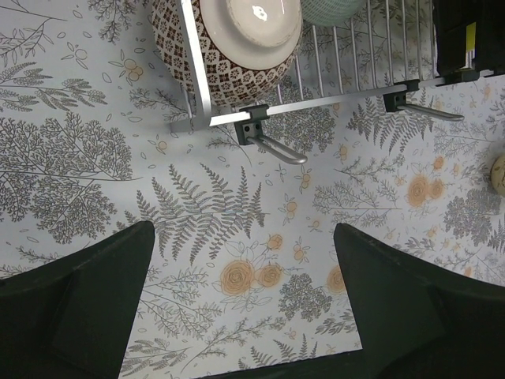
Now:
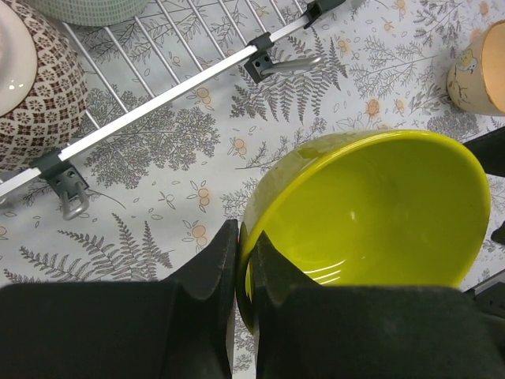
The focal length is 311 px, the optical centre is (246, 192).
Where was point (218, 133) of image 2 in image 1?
[333, 136]
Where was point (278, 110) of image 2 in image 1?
[378, 136]
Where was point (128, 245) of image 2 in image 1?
[241, 195]
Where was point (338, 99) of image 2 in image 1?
[419, 146]
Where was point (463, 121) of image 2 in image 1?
[492, 200]
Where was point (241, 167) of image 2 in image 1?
[337, 169]
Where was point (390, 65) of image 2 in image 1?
[462, 135]
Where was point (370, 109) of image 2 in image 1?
[436, 163]
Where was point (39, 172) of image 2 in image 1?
[248, 117]
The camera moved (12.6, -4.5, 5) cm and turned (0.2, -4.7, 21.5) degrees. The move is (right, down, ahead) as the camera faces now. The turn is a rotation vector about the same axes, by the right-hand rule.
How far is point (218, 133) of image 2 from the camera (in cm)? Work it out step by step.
In image 1: (333, 136)
Lens distortion: small
Without the rotation = (333, 136) rotated by (-0.2, 4.7, -21.5) degrees = (333, 102)
Shift in x = 333 - 218 = 115 px
Pixels from centre = 333 - 246 = 87 px
Depth = (focal length × move right - pixels from centre × move ahead) / shift = (311 × 12.6 - 87 × 5) / 115 = (3918.6 - 435) / 115 = 3483.6 / 115 = 30.3 cm
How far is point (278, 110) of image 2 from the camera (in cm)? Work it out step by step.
In image 1: (378, 136)
Lens distortion: small
Without the rotation = (378, 136) rotated by (-0.2, 4.7, -21.5) degrees = (377, 84)
Shift in x = 377 - 278 = 99 px
Pixels from centre = 377 - 246 = 131 px
Depth = (focal length × move right - pixels from centre × move ahead) / shift = (311 × 12.6 - 131 × 5) / 99 = (3918.6 - 655) / 99 = 3263.6 / 99 = 33.0 cm
